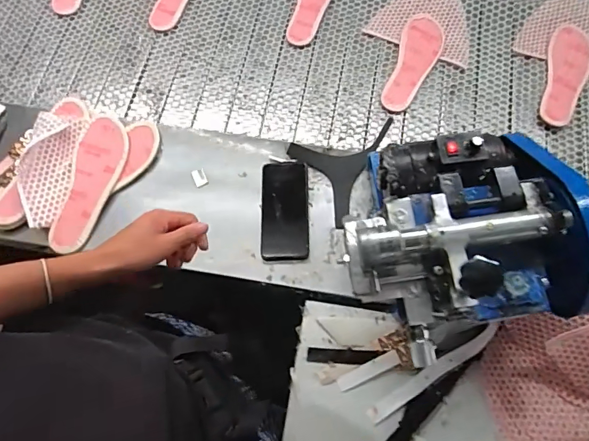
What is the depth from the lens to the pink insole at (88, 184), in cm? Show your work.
Edges: (113, 117), (67, 254)
Real span parallel to the image plane ≈ 24.5 cm
Span in pixels = sqrt((113 - 67)^2 + (254 - 117)^2) = 145 px
Focal length ≈ 430 px
Distance from the camera = focal length * real span / span in pixels = 430 * 24.5 / 145 = 72.7 cm
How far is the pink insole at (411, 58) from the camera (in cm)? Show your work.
Edges: (430, 16), (398, 113)
Real span parallel to the image plane ≈ 20.1 cm
Span in pixels = sqrt((430 - 398)^2 + (113 - 16)^2) = 102 px
Distance from the camera = focal length * real span / span in pixels = 430 * 20.1 / 102 = 84.7 cm
